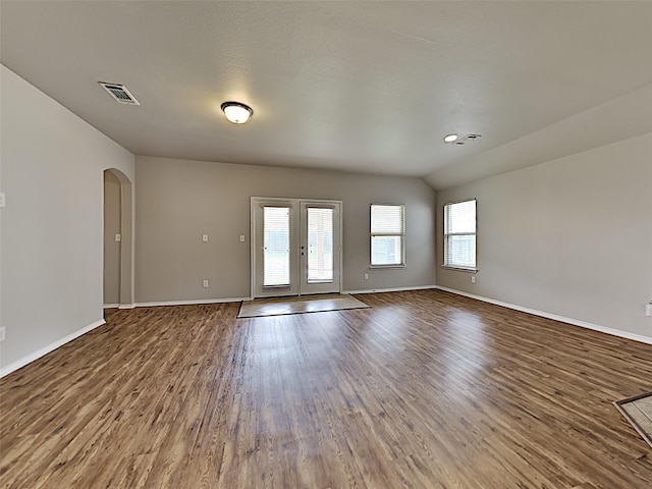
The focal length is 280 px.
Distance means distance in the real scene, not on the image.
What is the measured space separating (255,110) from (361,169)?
126 inches

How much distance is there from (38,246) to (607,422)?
5.03 metres

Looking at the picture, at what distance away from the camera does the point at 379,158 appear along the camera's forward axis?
205 inches

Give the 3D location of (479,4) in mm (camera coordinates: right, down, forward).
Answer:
(967, -1513, 1755)

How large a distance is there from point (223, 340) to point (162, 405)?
1.36m

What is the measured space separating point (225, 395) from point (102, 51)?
2.91 metres

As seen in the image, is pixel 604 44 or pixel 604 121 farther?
pixel 604 121

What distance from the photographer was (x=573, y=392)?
2215 millimetres

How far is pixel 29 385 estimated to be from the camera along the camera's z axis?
2.31m

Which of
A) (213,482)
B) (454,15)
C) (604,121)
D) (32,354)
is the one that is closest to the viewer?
(213,482)

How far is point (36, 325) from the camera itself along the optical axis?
111 inches

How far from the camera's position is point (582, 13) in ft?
5.96

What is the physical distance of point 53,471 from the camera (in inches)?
57.2

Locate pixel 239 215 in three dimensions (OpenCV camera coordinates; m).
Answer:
(-1.73, -0.58, 5.60)

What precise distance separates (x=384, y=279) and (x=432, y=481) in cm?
528

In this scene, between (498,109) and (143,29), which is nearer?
(143,29)

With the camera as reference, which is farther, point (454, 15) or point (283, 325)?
point (283, 325)

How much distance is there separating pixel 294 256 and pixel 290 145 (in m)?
2.35

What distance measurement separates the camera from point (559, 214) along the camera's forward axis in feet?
13.9

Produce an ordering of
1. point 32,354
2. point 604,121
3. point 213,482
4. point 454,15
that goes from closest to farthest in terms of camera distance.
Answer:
point 213,482
point 454,15
point 32,354
point 604,121

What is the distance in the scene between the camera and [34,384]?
7.64 ft

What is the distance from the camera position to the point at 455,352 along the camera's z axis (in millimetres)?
3010

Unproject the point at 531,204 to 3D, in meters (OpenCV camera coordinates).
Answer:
(3.45, -0.68, 4.68)
